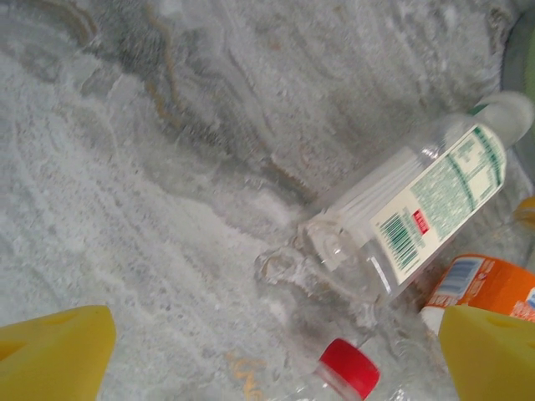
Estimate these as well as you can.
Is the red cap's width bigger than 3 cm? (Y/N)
N
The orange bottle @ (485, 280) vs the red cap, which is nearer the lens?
The nearer one is the red cap.
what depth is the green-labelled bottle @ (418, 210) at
About 16.7 cm from the camera.
